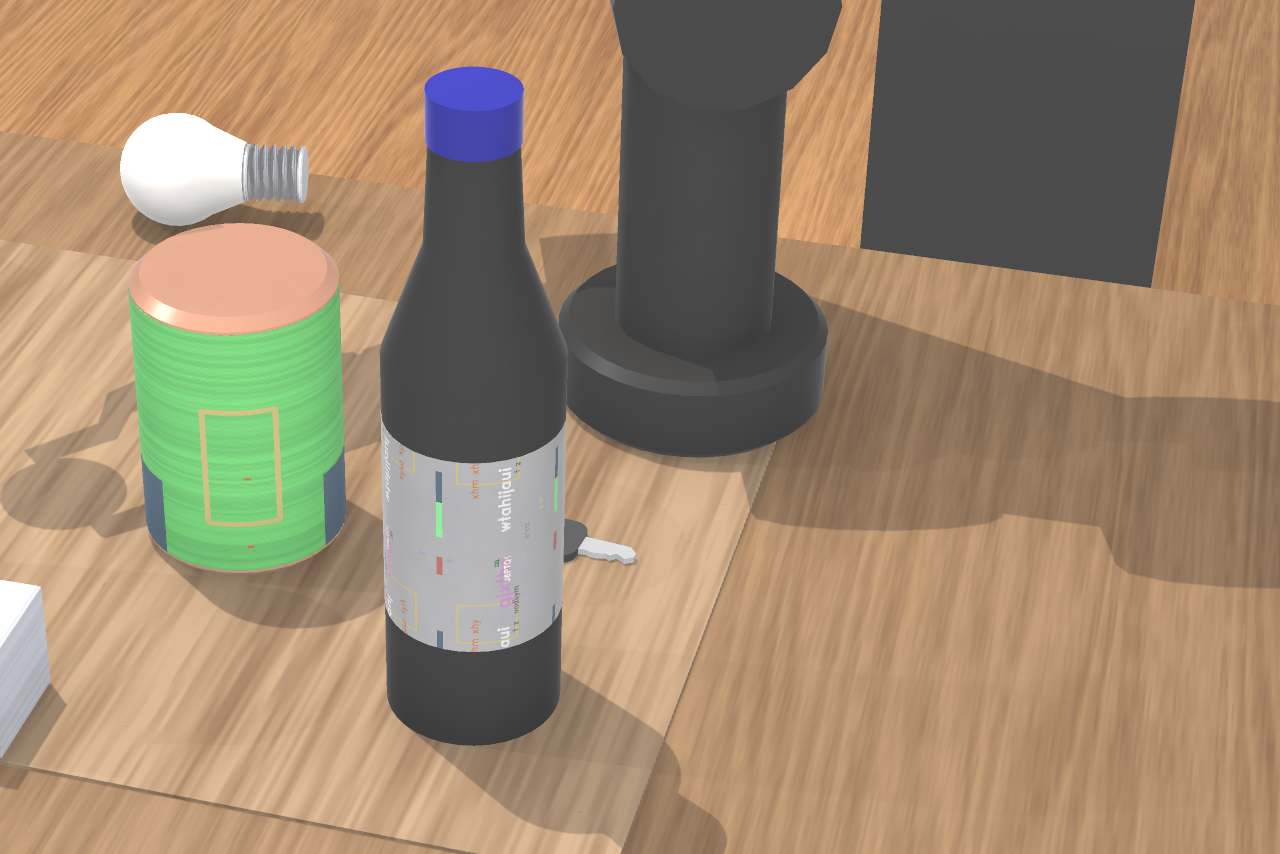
Comparing how far the bulb and the can are from the camera, the nearer is the can.
Along the camera's viewing axis, the bottle is 0.876 meters out.
The physical width of the bottle comes out to 0.059 meters.
